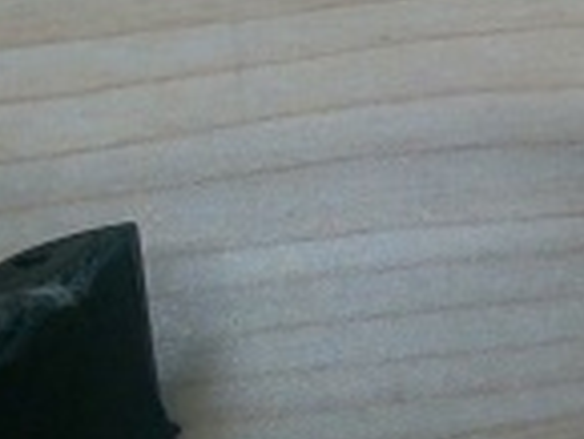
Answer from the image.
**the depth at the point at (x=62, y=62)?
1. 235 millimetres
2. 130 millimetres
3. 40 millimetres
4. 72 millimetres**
2

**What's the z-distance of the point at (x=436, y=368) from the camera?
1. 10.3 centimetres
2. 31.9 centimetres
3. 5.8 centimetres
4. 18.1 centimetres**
1

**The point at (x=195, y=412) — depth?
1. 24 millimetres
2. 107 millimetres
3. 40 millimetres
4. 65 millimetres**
2

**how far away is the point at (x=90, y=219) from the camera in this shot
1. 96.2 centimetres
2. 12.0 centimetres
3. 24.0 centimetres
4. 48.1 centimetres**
2

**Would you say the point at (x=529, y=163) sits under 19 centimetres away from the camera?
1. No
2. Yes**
2

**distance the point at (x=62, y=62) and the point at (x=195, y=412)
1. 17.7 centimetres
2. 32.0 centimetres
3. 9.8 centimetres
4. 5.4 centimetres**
4

